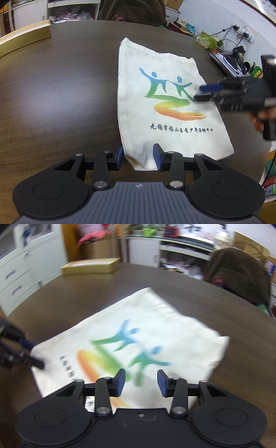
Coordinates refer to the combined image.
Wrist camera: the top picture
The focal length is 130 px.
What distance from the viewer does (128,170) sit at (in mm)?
161

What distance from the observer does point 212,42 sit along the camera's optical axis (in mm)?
627

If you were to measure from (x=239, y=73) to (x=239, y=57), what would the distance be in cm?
17.6

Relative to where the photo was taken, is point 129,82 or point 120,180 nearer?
point 120,180

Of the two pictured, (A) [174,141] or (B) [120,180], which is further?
(A) [174,141]

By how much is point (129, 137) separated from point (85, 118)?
0.072m

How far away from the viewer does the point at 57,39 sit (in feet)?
0.897

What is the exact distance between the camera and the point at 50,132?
151mm

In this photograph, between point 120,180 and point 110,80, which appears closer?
point 120,180

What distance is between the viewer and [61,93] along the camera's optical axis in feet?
0.620

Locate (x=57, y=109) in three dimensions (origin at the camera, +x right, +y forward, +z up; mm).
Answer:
(-128, 172, 7)

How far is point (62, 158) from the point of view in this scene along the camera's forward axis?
139mm

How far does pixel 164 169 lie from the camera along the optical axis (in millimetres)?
96

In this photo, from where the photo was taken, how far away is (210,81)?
1.275ft

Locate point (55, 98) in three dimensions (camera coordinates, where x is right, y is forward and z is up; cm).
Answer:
(-13.9, 18.0, 2.7)

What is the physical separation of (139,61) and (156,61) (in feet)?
0.172

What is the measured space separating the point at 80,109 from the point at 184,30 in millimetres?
1451
